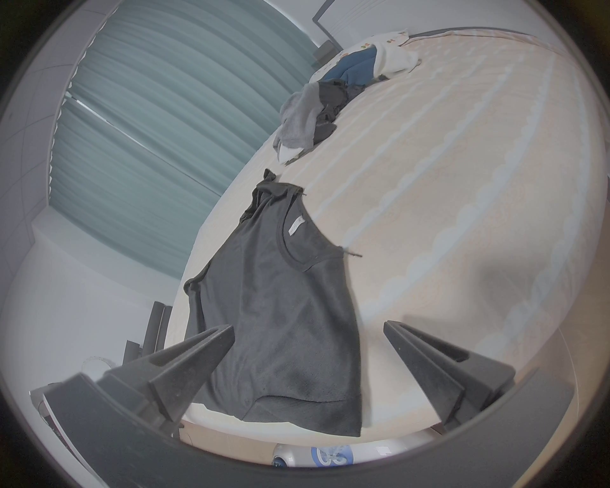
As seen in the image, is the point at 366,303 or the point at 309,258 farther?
the point at 309,258

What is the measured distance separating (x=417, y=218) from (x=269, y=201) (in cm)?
30.4

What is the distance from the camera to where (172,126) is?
3.311ft

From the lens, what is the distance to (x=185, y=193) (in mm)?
1443

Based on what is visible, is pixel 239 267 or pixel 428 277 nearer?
pixel 428 277

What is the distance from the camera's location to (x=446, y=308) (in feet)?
0.277

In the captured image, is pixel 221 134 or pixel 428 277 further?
pixel 221 134

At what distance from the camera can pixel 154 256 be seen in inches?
70.63

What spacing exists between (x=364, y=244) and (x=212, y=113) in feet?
5.514

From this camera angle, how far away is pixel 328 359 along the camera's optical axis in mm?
120

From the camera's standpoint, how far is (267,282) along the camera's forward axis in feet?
0.782

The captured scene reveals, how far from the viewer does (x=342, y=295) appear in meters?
0.141

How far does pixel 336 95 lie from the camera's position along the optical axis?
1.132 ft

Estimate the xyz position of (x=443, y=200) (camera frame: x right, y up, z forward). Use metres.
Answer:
(0.121, 0.037, 0.113)

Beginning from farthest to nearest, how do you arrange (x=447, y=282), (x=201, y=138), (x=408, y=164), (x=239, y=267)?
(x=201, y=138), (x=239, y=267), (x=408, y=164), (x=447, y=282)

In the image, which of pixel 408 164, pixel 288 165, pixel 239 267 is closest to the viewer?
pixel 408 164

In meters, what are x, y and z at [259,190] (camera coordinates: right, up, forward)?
(-0.106, 0.127, 0.369)

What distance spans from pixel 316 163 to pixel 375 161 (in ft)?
0.464

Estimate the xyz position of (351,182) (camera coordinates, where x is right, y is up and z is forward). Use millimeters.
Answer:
(64, 85, 213)

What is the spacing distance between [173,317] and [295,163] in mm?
960

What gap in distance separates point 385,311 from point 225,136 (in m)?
1.702

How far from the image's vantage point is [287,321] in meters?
0.175

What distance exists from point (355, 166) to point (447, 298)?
205mm
